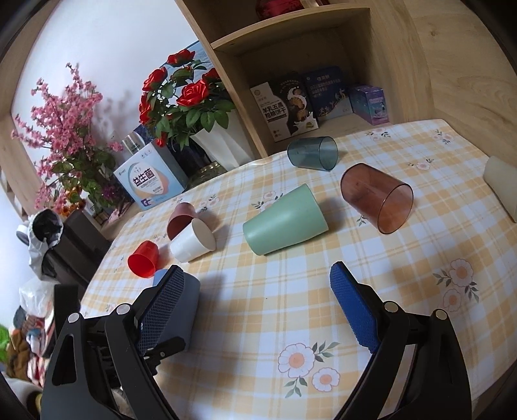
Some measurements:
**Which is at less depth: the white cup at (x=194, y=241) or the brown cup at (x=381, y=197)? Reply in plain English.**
The brown cup, I think.

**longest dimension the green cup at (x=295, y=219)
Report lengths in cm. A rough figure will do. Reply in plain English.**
About 11 centimetres, I think.

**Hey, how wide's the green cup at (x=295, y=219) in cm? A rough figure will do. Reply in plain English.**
I'd estimate 6 centimetres.

